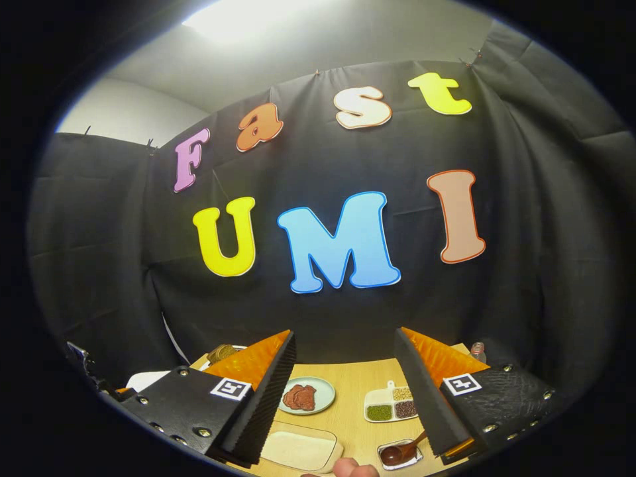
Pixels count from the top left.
(1) need distance the wooden table at [353, 381] to pixel [403, 119]
Give it in cm. Format: JSON
Solution: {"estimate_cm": 98.1}
(2) Tell me how far into the scene the wooden table at [353, 381] sits, measured from the camera. Give it in cm. Format: JSON
Solution: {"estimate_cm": 52.7}
(3) hey which is further back, pixel [403, 119] or pixel [171, 307]
Format: JSON
Solution: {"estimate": "pixel [171, 307]"}
(4) Where along the depth axis is pixel [176, 211], counting from the camera in cm? Format: JSON
Solution: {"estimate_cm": 78.9}
(5) in the picture how much farther away pixel [211, 195] is than pixel [360, 273]
Give it in cm. Format: JSON
Solution: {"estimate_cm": 15.0}
